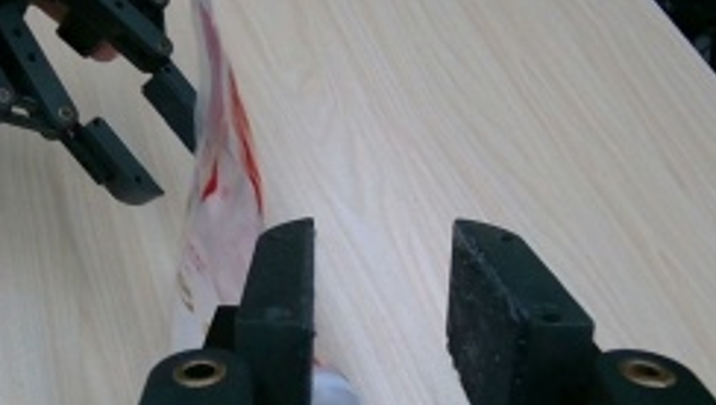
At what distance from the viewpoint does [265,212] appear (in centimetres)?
38.9

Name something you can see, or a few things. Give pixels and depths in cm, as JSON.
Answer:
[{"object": "pouch", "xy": [221, 195], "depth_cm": 18.0}]

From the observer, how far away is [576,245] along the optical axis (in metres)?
0.42

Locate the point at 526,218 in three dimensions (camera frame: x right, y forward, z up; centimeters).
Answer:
(11.0, 42.5, -1.1)

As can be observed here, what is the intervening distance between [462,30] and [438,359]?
0.892 feet

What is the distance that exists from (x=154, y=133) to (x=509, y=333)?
35.3 cm

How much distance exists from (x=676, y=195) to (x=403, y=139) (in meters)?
0.20

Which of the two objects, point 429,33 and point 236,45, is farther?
point 429,33

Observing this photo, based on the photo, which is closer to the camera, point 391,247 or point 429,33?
point 391,247

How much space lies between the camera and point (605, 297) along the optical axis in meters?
0.41

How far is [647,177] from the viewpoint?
0.47 metres

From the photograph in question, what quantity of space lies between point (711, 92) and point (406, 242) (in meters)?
0.32

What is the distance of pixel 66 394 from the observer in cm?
30.1

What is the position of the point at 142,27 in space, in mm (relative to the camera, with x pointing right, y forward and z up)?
(-89, 263, 72)

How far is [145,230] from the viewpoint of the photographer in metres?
0.36

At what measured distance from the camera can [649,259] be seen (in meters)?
0.43

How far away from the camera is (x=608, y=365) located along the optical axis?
72mm

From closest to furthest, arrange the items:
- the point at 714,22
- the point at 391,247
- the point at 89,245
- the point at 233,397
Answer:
the point at 233,397 → the point at 89,245 → the point at 391,247 → the point at 714,22
